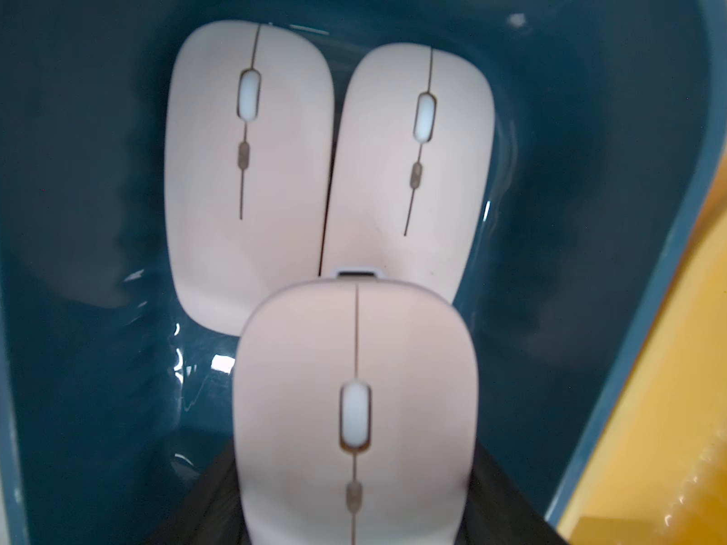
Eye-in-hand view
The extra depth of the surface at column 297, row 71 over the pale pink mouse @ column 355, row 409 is 35 millimeters.
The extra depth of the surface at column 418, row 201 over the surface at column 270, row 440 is 42 millimeters.
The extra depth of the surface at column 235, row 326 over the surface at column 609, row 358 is 40 millimeters.
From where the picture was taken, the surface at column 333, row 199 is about 110 millimeters away.
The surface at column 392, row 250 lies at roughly 112 millimeters from the camera.
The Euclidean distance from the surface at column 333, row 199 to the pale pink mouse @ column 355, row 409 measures 69 millimeters.
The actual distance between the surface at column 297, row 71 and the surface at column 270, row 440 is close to 102 millimeters.
